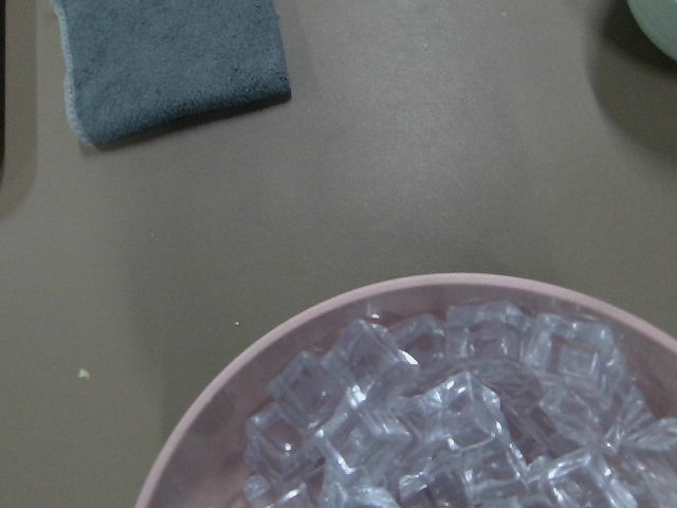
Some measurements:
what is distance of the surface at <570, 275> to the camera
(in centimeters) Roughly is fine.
24 centimeters
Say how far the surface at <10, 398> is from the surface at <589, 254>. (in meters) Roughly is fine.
0.31 meters
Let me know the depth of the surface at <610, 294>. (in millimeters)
236 millimeters
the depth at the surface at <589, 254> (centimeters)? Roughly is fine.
24 centimeters
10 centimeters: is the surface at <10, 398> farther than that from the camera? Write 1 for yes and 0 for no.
1
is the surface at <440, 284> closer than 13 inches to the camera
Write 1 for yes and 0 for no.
1
